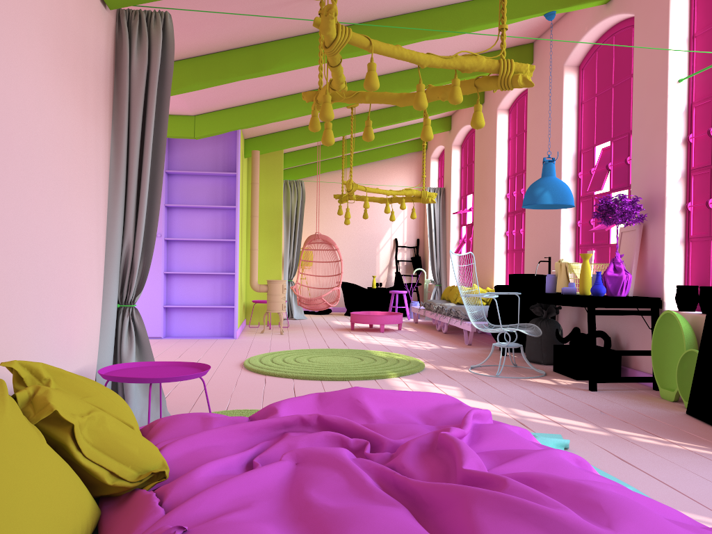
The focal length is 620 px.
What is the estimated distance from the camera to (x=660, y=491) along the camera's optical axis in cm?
290

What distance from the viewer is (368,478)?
1818 millimetres

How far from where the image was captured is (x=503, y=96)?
9462 mm

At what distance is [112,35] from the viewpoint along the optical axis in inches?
162

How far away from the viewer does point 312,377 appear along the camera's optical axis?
5630 millimetres

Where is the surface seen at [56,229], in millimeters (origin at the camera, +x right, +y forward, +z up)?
(-1520, 3131, 229)

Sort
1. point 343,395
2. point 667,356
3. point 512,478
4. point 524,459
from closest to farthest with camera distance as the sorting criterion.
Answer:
point 512,478, point 524,459, point 343,395, point 667,356

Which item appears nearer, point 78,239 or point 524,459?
point 524,459

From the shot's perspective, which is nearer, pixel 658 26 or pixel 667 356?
pixel 667 356

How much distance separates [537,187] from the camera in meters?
6.22

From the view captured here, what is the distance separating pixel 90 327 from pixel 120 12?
7.06 feet

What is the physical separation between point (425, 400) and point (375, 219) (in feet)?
38.5

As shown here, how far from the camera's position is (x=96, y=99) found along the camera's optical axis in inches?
148

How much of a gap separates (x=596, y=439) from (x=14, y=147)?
11.5 ft

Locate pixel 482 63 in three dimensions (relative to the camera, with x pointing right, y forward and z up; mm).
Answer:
(856, 4185, 1429)

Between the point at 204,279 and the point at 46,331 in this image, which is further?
the point at 204,279

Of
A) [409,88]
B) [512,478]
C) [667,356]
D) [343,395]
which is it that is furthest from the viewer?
[409,88]

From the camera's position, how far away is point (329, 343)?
836cm

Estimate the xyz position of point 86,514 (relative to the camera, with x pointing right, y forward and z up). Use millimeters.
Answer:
(-713, 1631, -637)

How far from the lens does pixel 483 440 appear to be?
7.66 ft

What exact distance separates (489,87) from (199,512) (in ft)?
11.8

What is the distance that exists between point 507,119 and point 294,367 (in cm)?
585

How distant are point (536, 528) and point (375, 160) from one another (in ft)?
43.3
